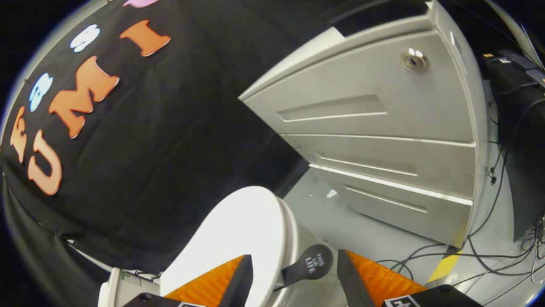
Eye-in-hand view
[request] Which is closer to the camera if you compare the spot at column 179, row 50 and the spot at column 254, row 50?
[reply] The spot at column 179, row 50.
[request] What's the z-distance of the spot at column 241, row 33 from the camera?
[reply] ~73.6 cm.
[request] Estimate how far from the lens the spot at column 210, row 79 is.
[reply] ~75.2 cm.
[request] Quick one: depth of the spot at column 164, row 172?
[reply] ~76.7 cm.
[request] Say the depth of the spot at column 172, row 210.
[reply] ~81.7 cm.
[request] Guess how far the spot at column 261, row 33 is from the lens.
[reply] ~76.6 cm.
